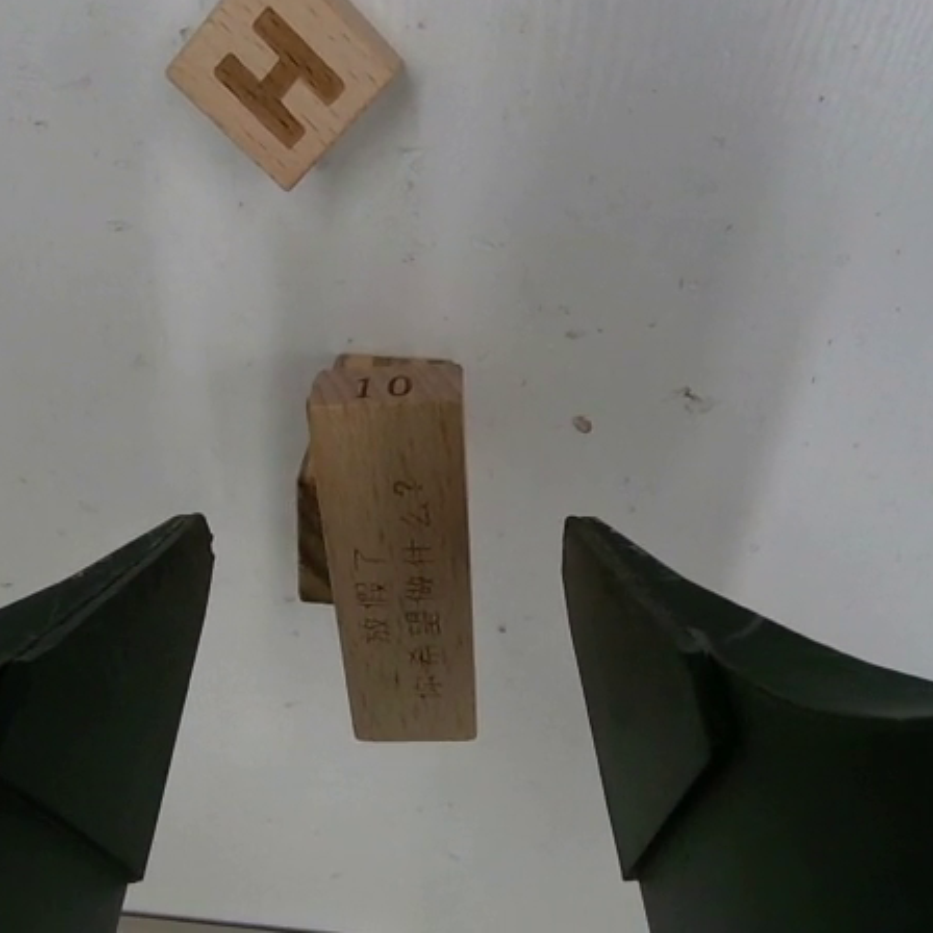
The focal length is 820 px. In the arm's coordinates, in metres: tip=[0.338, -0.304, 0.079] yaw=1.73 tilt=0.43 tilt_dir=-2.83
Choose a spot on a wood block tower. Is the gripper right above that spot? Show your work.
Wood block tower: at (394, 621)
Spot straight below the gripper: (380, 533)
Error right in the image ≈ 0.003 m
Error up in the image ≈ -0.011 m
Image right, in the arm's axes = (cos(yaw), sin(yaw)) = (cos(1.73), sin(1.73)) = (-0.159, 0.987)
Image up, in the arm's axes = (-sin(yaw), cos(yaw)) = (-0.987, -0.159)
Move = error right × image right + error up × image up = 0.003 × (-0.159, 0.987) + (-0.011) × (-0.987, -0.159) = (0.010, 0.005) m
New position = tip + move = (0.338, -0.304) + (0.010, 0.005) = (0.348, -0.299) m
Length of the move = √(0.010² + 0.005²) = 0.011 m
Lined up (within 0.02 m)? 0.011 < 0.02, so yes
